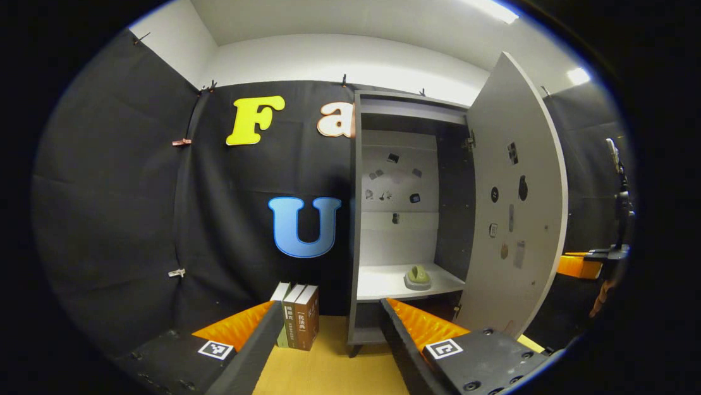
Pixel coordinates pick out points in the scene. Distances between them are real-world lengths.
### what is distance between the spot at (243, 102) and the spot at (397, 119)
Straight line: 81.8 cm.

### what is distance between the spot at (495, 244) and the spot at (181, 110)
Straight line: 139.5 cm.

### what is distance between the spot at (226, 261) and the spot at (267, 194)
Straight line: 41.3 cm.

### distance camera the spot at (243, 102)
About 86.9 cm.

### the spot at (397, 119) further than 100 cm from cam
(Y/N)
N

